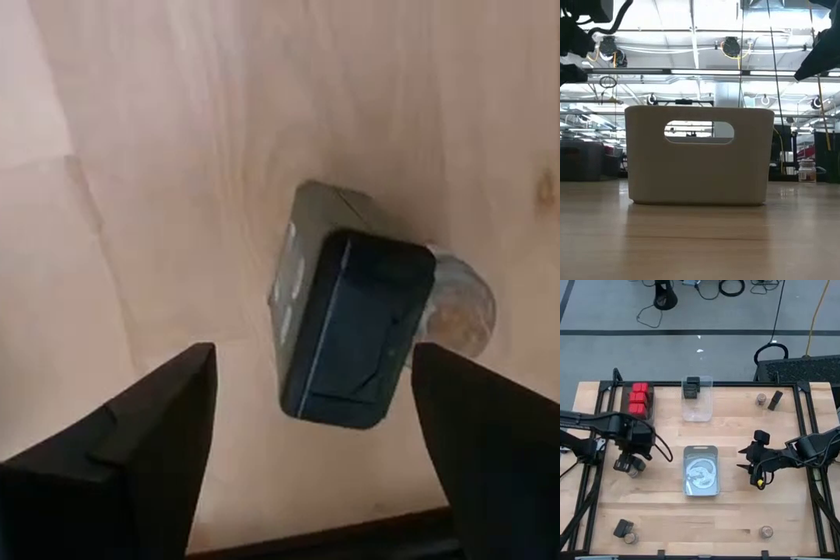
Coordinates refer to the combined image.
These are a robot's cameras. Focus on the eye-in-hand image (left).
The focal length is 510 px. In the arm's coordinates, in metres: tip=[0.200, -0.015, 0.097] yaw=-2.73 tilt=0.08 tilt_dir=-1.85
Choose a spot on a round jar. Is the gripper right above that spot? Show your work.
Round jar: pixel (461, 305)
Spot straight below the gripper: (301, 332)
Error right in the picture ≈ 0.054 m
Error up in the picture ≈ -0.002 m
Picture right, in the arm's axes = (cos(yaw), sin(yaw)) = (cos(-2.73), sin(-2.73)) = (-0.916, -0.400)
Picture up, in the arm's axes = (-sin(yaw), cos(yaw)) = (0.400, -0.916)
Move = error right · picture right + error up · picture up = 0.054 · (-0.916, -0.400) + (-0.002) · (0.400, -0.916) = (-0.050, -0.020) m
New position = tip + move = (0.200, -0.015) + (-0.050, -0.020) = (0.150, -0.035) m
Length of the move = √((-0.050)² + (-0.020)²) = 0.054 m
Lined up (within 0.02 m)? 0.054 ≥ 0.02, so no
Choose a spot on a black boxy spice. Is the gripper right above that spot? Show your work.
Black boxy spice: pixel (349, 324)
Spot straight below the gripper: (301, 332)
Error right in the picture ≈ 0.013 m
Error up in the picture ≈ 0.003 m
Picture right, in the arm's axes = (cos(yaw), sin(yaw)) = (cos(-2.73), sin(-2.73)) = (-0.916, -0.400)
Picture up, in the arm's axes = (-sin(yaw), cos(yaw)) = (0.400, -0.916)
Move = error right · picture right + error up · picture up = 0.013 · (-0.916, -0.400) + 0.003 · (0.400, -0.916) = (-0.011, -0.008) m
New position = tip + move = (0.200, -0.015) + (-0.011, -0.008) = (0.189, -0.023) m
Length of the move = √((-0.011)² + (-0.008)²) = 0.014 m
Lined up (within 0.02 m)? 0.014 < 0.02, so yes
